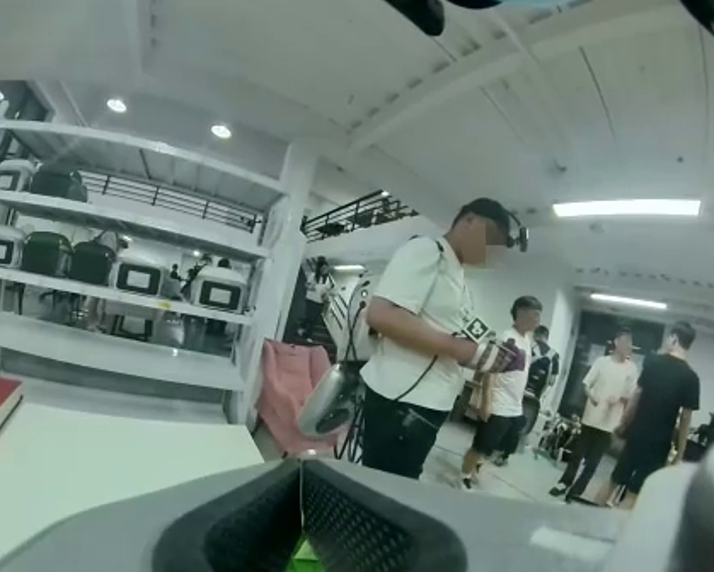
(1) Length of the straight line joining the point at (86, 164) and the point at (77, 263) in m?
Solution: Around 0.86 m, point to point.
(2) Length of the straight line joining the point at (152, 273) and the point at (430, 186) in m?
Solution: Around 3.13 m, point to point.
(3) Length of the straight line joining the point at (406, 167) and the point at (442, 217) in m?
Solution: Around 0.82 m, point to point.
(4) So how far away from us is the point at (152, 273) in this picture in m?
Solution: Around 1.12 m.
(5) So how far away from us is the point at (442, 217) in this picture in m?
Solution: About 3.43 m from the camera.
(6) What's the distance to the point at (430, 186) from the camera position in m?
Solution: It's about 3.24 m away.
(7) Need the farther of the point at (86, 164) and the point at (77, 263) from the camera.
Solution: I think the point at (86, 164).
